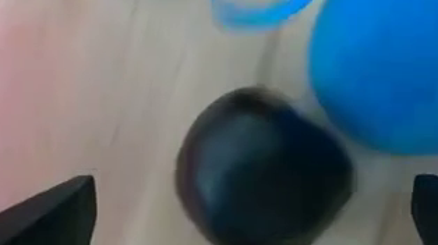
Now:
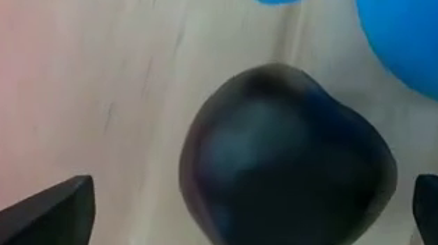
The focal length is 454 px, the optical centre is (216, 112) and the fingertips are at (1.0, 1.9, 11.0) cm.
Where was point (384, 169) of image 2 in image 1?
[344, 168]
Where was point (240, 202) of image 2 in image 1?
[227, 198]
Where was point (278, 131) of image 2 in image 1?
[260, 138]
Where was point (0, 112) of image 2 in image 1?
[18, 126]
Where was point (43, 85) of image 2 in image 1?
[58, 105]
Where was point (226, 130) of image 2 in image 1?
[216, 138]
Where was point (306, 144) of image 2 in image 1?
[283, 149]
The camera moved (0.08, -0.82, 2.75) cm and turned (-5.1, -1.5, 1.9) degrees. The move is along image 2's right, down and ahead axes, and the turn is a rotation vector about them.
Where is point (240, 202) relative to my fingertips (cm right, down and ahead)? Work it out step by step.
Same point in image 1: (227, 198)
Lens distortion: small
Corrected for the turn = (227, 198) rotated by (5.1, 1.5, -1.9) degrees = (241, 156)
Shift in y = 156 − 202 = -46 px
Pixels from centre = 156 − 112 = 44 px
Depth = (focal length × move down − pixels from centre × move ahead) ÷ shift = (454 × (-0.82) − 44 × 2.75) ÷ (-46) = (-372.28 − 121) ÷ (-46) = -493.28 ÷ (-46) = 10.7 cm
Right of the camera = (x − centre x) × depth ÷ focal length = (240 − 216) × 10.7 ÷ 454 = 0.6 cm
Down from the camera = (y − centre y) × depth ÷ focal length = (202 − 112) × 10.7 ÷ 454 = 2.1 cm
Offset = (right, down, depth) − fingertips = (0.6, 2.1, 10.7) − (1.0, 1.9, 11.0) = (-0.4, 0.2, -0.3) cm
Would the fingertips close on that exact spot? yes
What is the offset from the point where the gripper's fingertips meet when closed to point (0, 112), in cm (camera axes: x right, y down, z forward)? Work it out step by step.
Same point in image 1: (18, 126)
Lens distortion: small
Corrected for the turn = (18, 126) rotated by (5.1, 1.5, -1.9) degrees = (32, 92)
Shift in x = 32 − 0 = 32 px
Pixels from centre = 32 − 216 = -184 px
Depth = (focal length × move right − pixels from centre × move ahead) ÷ shift = (454 × 0.08 − (-184) × 2.75) ÷ 32 = (36.32 − (-506)) ÷ 32 = 542.32 ÷ 32 = 16.9 cm
Right of the camera = (x − centre x) × depth ÷ focal length = (0 − 216) × 16.9 ÷ 454 = -8.0 cm
Down from the camera = (y − centre y) × depth ÷ focal length = (112 − 112) × 16.9 ÷ 454 = 0.0 cm
Offset = (right, down, depth) − fingertips = (-8.0, 0.0, 16.9) − (1.0, 1.9, 11.0) = (-9.0, -1.9, 5.9) cm
Would the fingertips close on that exact spot? no
